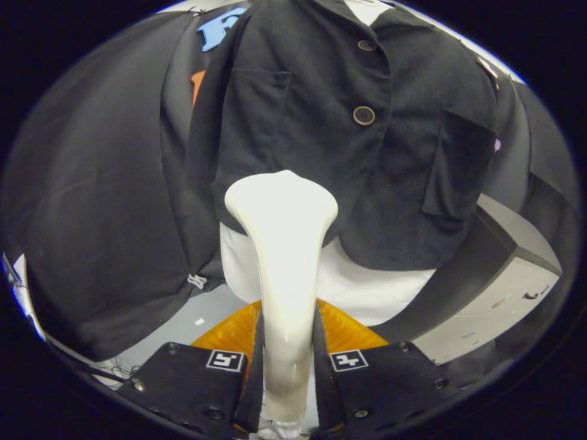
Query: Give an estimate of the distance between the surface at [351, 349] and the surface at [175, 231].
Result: About 77.5 cm, straight-line.
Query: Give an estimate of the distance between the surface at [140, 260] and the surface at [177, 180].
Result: About 37.4 cm, straight-line.
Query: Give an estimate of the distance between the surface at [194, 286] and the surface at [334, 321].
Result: About 75.2 cm, straight-line.
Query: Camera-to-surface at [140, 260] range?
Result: Somewhere near 55.2 cm.
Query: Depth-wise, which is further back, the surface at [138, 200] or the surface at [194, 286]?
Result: The surface at [194, 286], it's more distant.
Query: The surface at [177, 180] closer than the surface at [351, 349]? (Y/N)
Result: N
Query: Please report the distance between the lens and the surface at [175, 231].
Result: About 67.0 cm.
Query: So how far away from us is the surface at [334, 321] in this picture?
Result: Close to 9.9 cm.
